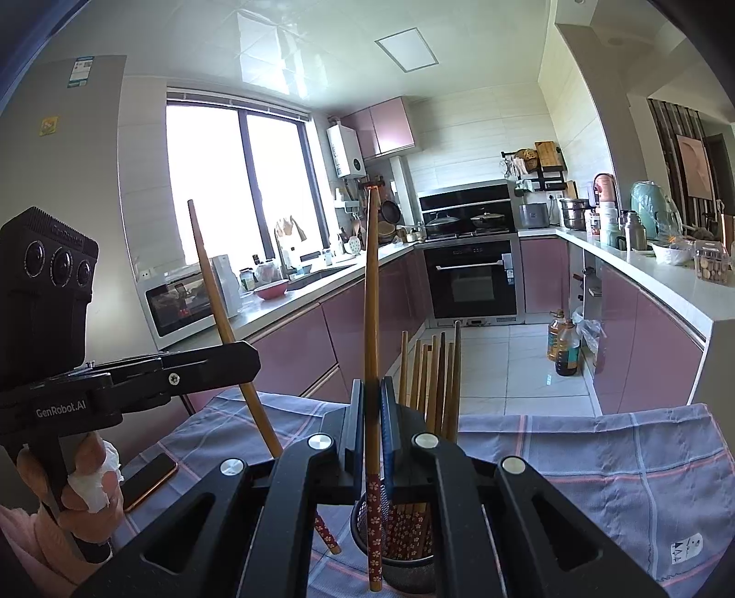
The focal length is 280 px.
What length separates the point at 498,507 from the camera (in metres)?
0.058

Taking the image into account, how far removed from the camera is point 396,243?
8.715 feet

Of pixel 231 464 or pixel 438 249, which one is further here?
pixel 438 249

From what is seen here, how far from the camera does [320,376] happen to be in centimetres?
122.0

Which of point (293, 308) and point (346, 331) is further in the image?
point (346, 331)

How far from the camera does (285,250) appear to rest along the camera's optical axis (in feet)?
5.682

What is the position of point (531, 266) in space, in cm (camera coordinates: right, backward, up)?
(130.0, -196.8, 41.6)

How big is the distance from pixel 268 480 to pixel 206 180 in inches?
72.05

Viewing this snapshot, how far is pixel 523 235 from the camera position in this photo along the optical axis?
1894 millimetres

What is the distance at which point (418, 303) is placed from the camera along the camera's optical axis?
8.123 feet

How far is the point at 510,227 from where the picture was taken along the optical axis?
2.175 m

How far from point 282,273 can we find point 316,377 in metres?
0.819

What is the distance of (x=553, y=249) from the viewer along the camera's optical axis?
1822 mm

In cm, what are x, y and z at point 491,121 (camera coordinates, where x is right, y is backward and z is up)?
(119.6, -206.8, 192.5)

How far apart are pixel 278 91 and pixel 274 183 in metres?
0.804

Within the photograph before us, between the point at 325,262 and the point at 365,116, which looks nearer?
the point at 325,262

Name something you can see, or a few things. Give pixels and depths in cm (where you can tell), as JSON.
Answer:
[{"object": "phone", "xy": [147, 474]}, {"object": "holder", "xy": [408, 571]}, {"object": "oven", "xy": [473, 280], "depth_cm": 224.8}, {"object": "blue-grey checked cloth", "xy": [597, 460]}]

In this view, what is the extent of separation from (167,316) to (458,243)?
6.848 feet
